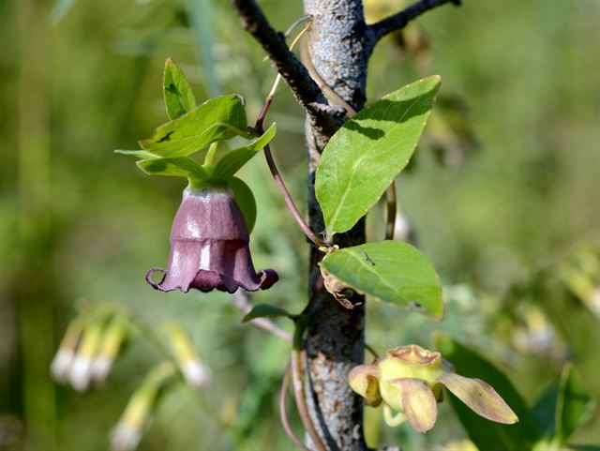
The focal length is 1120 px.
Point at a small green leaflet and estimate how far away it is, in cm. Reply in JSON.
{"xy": [371, 154], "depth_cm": 26.1}
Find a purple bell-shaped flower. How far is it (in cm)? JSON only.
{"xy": [210, 247], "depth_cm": 27.0}
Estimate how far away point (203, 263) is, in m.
0.27
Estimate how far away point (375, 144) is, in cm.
26.1
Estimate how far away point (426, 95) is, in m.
0.26
